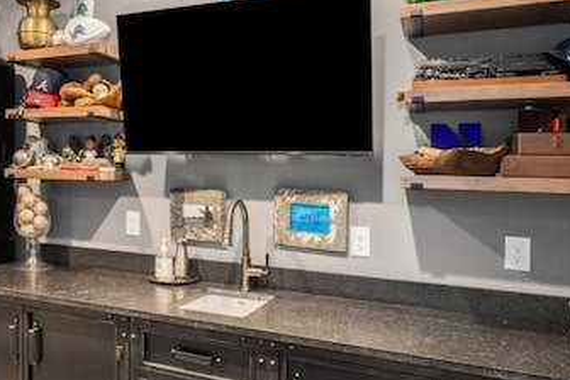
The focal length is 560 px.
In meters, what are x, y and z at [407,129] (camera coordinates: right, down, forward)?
(0.46, -0.23, 2.28)

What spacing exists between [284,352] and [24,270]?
151 cm

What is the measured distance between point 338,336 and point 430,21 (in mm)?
1131

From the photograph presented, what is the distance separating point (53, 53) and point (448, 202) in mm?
1834

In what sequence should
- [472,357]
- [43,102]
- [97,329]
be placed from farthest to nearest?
[43,102], [97,329], [472,357]

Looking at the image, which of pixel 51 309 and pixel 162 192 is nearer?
pixel 51 309

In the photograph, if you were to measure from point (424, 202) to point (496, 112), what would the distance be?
407mm

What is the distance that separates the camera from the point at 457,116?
86.9 inches

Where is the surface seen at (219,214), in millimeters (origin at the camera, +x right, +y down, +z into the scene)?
(-303, 111, 2523)

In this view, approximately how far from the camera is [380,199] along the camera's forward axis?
2319 millimetres

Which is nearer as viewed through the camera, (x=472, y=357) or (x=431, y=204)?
(x=472, y=357)

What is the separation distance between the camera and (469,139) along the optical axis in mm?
2114

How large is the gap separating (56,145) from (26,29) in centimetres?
60

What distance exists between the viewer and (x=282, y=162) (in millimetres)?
2451

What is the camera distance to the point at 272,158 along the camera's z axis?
247 cm

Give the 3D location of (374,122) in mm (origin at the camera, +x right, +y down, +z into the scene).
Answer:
(340, -267, 2313)

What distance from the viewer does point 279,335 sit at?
178 centimetres

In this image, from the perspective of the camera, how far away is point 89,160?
260cm

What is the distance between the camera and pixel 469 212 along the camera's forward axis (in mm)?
2207

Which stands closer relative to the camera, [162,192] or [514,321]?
[514,321]

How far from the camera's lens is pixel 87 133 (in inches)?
109

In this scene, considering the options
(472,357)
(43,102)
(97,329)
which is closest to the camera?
(472,357)

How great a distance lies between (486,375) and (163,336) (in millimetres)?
1016
